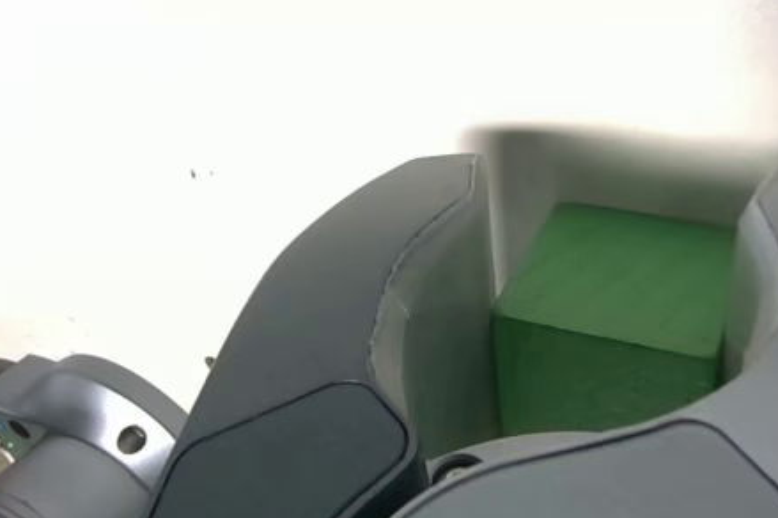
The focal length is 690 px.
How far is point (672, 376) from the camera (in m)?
0.112
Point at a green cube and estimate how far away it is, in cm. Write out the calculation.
Pixel: (622, 313)
Edges: (494, 314), (721, 340)
Size in the image = √((721 − 494)² + (340 − 314)²) = 228 px
Physical size ≈ 3.8 cm
Depth = focal length × physical size / size in the image = 690 × 3.8 / 228 = 11.5 cm
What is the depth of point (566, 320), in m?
0.118
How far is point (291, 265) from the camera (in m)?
0.093
